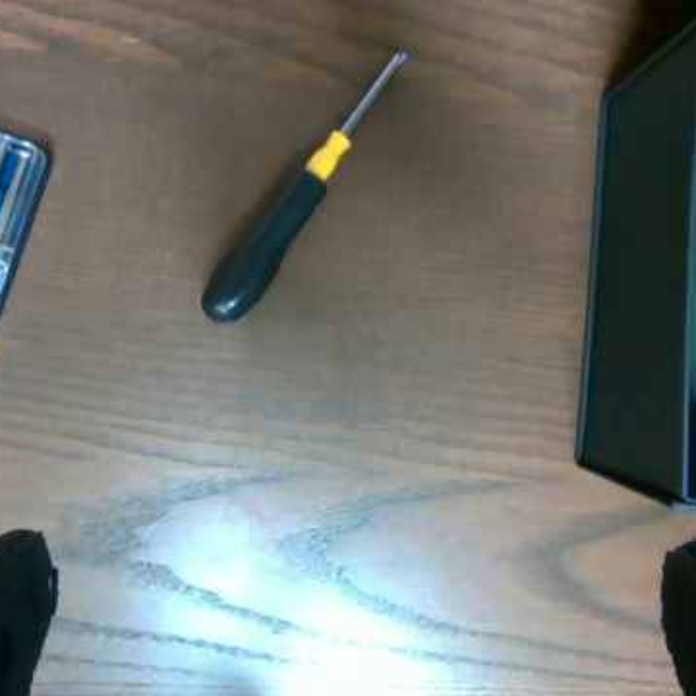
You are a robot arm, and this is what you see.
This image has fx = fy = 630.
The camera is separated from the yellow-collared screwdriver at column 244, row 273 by 26.9cm.
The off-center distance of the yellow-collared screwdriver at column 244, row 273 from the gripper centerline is 5.0cm left.
